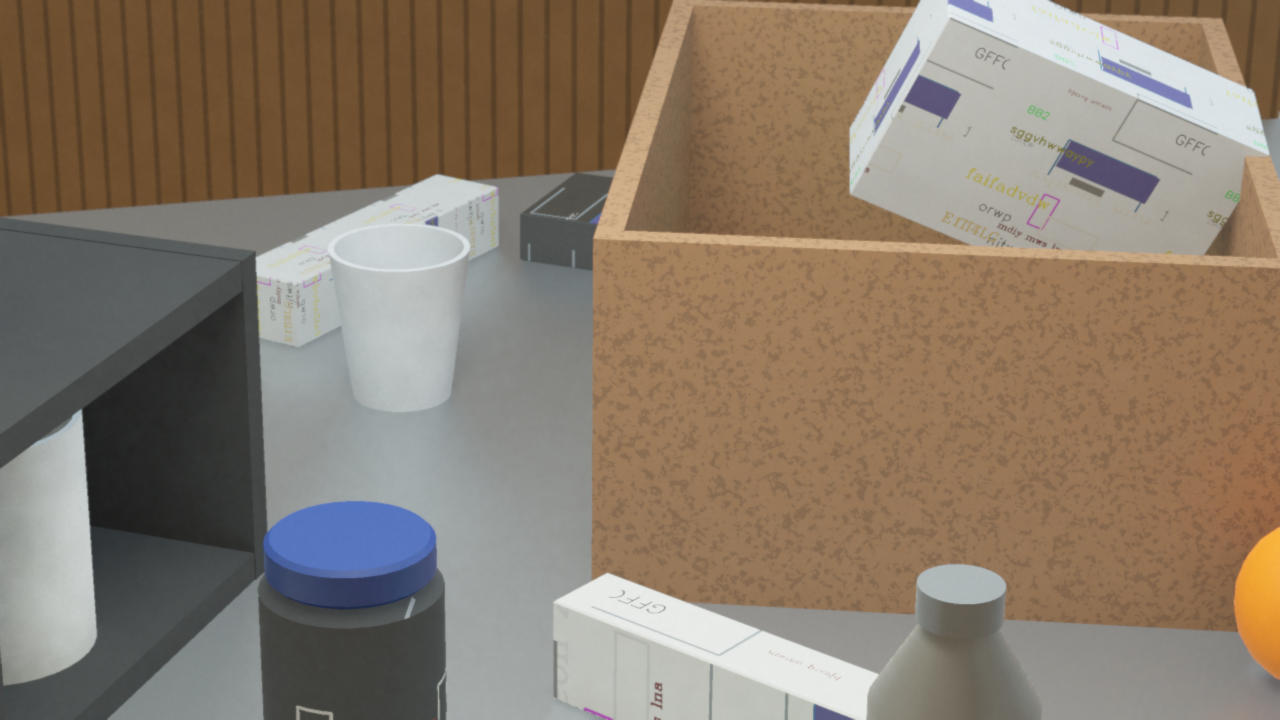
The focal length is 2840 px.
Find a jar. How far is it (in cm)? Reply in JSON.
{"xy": [352, 616], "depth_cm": 98.6}
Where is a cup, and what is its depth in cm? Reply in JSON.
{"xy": [400, 311], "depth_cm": 143.5}
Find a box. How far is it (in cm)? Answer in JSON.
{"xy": [1050, 133], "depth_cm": 132.3}
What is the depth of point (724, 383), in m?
1.226
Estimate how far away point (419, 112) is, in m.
3.861
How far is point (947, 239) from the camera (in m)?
1.601
